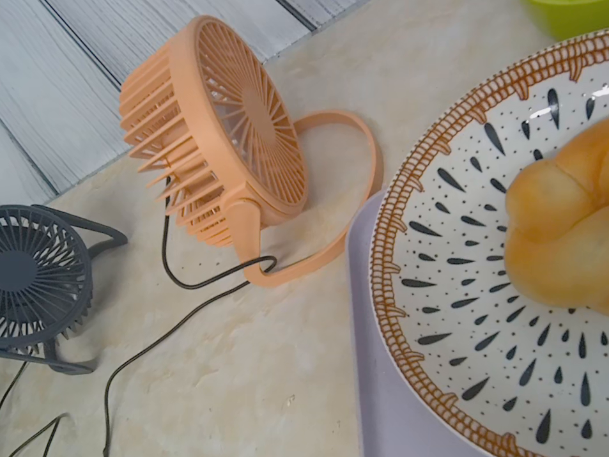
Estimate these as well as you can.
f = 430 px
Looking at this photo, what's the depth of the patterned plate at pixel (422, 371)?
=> Approx. 0.202m
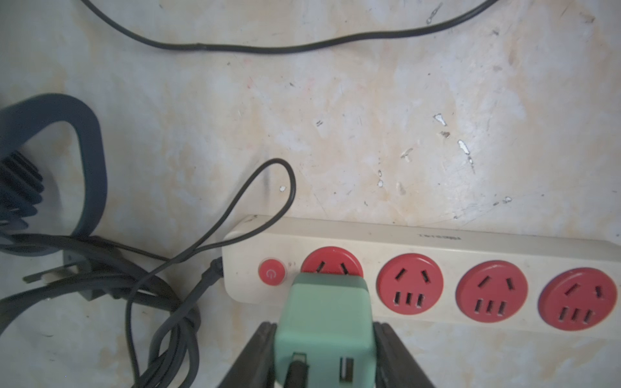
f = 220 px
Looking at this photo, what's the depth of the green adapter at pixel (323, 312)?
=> Approx. 0.088m
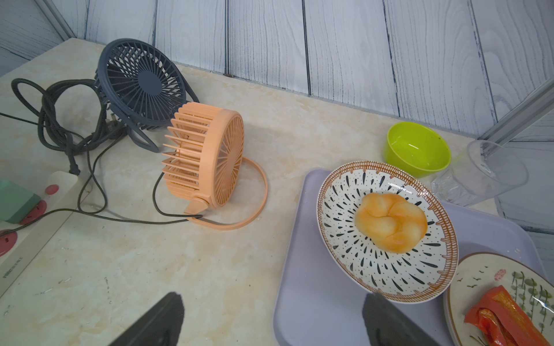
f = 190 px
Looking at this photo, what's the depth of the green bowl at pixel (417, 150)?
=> Approx. 0.392m
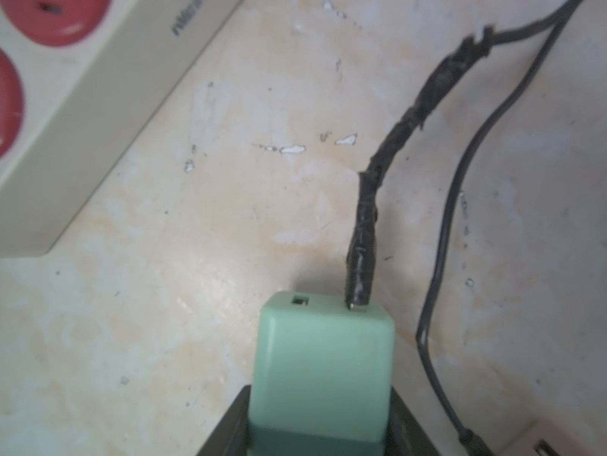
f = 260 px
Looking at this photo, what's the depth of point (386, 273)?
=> Approx. 0.098m
